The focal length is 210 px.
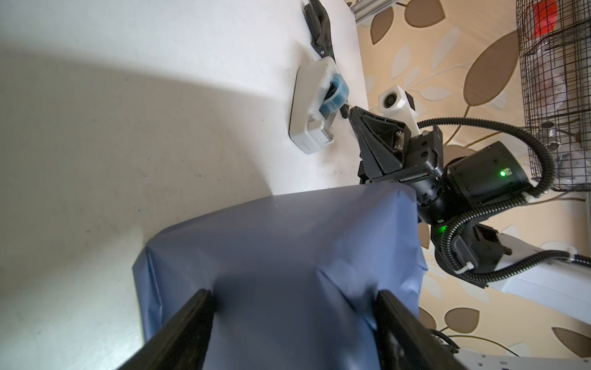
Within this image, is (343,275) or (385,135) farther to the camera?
(385,135)

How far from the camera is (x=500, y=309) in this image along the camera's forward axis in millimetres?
557

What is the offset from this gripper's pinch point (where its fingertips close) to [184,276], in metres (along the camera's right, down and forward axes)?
(-0.057, -0.006, 0.013)

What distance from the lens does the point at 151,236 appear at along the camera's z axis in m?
0.134

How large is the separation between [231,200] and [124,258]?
0.082m

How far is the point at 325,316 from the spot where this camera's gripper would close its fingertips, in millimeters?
27

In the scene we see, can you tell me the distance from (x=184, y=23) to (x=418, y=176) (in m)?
0.256

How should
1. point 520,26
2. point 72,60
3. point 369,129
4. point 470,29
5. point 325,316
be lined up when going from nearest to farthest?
point 325,316 < point 72,60 < point 369,129 < point 520,26 < point 470,29

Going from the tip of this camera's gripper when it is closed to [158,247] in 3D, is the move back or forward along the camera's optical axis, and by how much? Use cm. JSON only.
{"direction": "forward", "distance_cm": 2.8}

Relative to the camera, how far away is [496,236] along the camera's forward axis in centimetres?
27.4

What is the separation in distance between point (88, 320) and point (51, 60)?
127 mm

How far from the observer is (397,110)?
0.951ft

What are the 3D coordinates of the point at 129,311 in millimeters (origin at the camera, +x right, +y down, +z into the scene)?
(-99, 70, 122)

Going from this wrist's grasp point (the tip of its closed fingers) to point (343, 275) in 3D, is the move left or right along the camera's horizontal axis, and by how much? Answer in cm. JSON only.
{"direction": "right", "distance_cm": 1.9}

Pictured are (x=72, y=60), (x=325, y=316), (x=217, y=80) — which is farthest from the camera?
(x=217, y=80)

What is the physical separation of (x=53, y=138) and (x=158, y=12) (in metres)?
0.108

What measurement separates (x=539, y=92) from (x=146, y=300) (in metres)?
0.710

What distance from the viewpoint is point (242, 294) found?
3.38 inches

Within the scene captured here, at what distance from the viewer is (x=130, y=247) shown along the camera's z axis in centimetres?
12.5

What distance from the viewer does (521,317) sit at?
53.6cm

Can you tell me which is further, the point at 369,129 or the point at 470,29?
the point at 470,29

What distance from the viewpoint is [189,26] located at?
0.167 meters

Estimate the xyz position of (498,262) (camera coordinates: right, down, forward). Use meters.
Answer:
(0.251, 0.089, 0.253)

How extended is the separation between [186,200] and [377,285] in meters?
0.137

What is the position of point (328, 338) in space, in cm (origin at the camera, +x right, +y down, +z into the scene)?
(1.1, 4.9, 7.0)

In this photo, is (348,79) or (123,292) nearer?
(123,292)

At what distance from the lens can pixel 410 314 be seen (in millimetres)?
76
